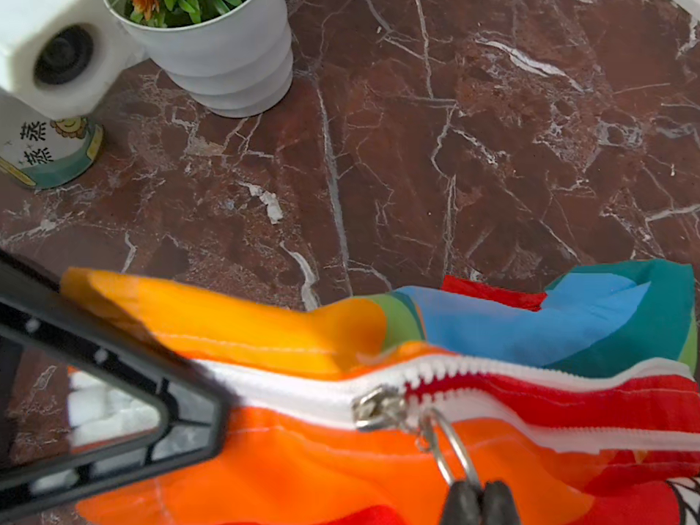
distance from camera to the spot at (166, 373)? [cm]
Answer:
13.9cm
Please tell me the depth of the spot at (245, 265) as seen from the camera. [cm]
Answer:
43.5cm
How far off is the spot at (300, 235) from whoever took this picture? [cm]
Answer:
43.5cm
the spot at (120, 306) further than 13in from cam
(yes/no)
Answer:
no
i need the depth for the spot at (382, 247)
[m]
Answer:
0.414m
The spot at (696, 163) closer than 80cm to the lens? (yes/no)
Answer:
yes
